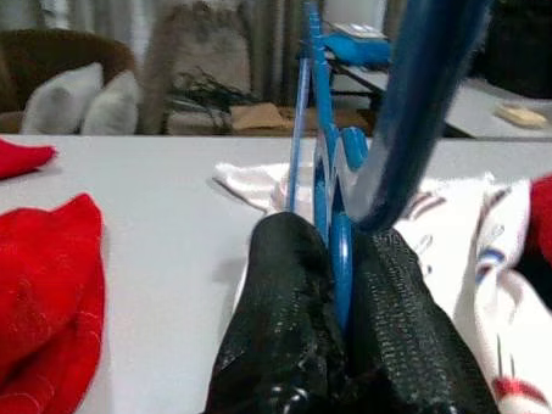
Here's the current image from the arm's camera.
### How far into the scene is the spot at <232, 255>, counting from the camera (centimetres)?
40 centimetres

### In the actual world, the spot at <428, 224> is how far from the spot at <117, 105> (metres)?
1.08 metres

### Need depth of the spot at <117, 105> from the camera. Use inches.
50 inches

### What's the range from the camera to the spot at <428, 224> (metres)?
0.35 metres

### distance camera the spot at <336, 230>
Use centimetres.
8 centimetres

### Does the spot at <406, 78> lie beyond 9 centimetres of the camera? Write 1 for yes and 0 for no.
0

